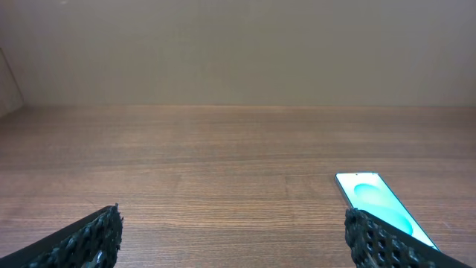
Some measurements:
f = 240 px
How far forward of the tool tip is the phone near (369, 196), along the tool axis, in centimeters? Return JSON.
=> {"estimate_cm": 19.5}
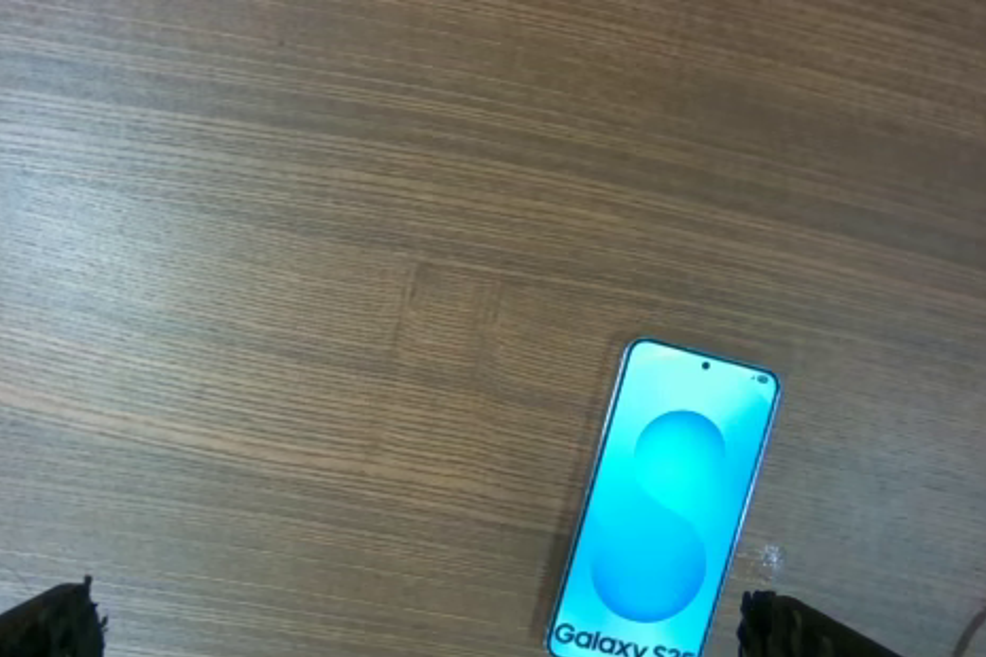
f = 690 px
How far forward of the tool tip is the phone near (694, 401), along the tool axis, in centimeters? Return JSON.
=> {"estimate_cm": 19.3}
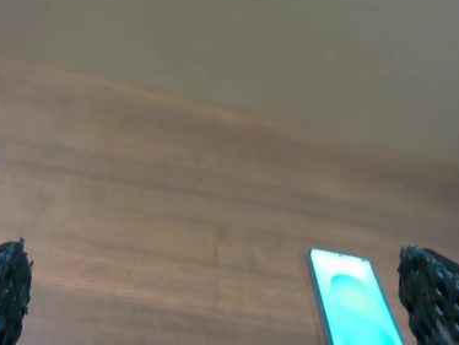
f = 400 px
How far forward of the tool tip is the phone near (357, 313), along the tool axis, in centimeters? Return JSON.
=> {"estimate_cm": 17.3}
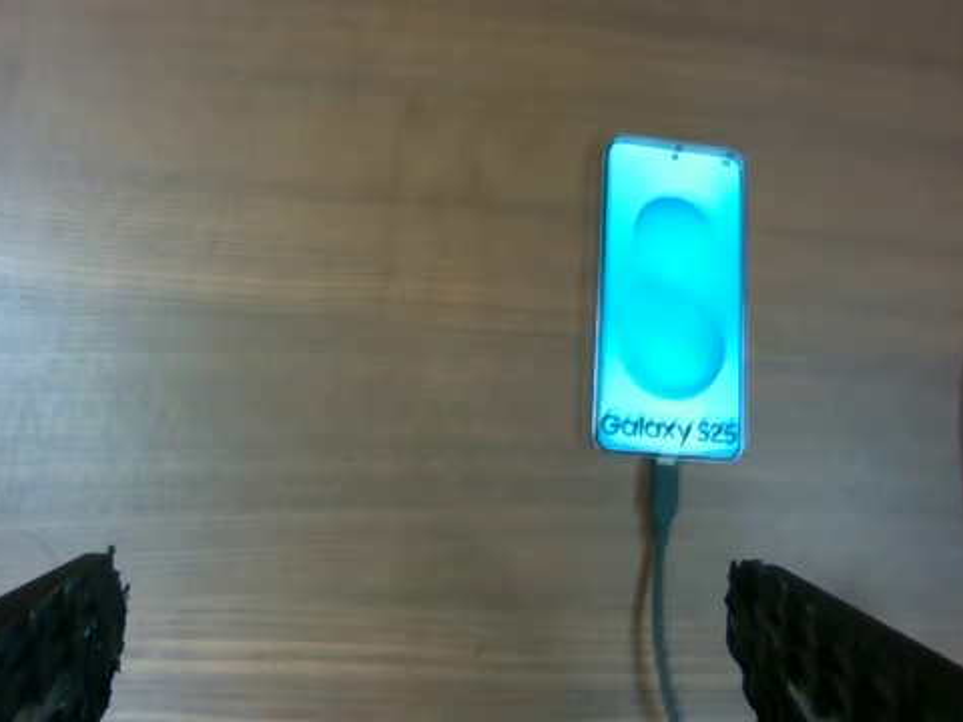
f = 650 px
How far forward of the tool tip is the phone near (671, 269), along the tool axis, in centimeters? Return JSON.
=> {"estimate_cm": 21.8}
